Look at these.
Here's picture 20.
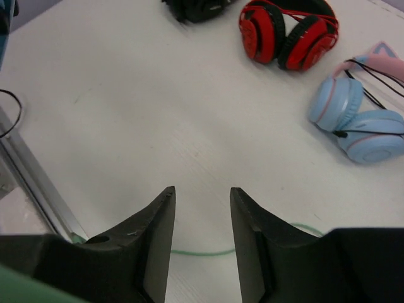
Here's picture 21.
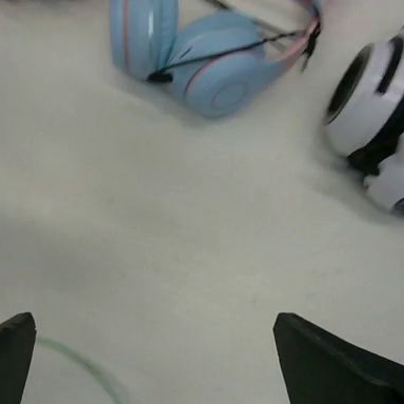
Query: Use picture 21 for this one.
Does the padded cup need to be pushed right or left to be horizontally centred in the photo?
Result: right
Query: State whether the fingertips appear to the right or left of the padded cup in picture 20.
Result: left
